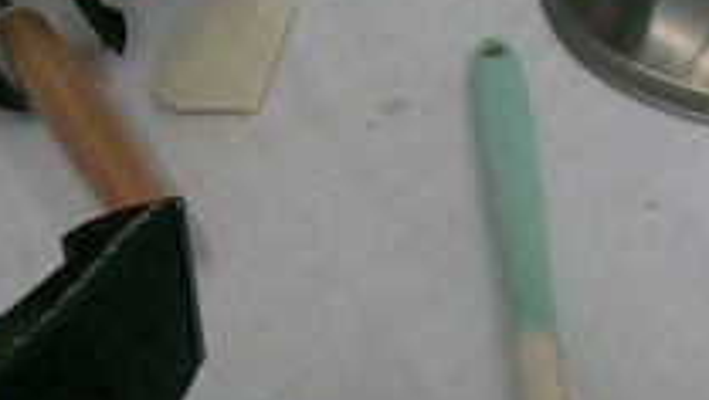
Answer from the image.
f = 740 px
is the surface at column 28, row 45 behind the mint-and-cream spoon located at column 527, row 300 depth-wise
Yes

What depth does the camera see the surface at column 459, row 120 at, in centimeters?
21.9 cm

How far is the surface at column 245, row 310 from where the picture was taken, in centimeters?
19.2 cm

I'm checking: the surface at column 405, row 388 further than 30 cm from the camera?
No

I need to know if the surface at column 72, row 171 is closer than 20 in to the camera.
Yes

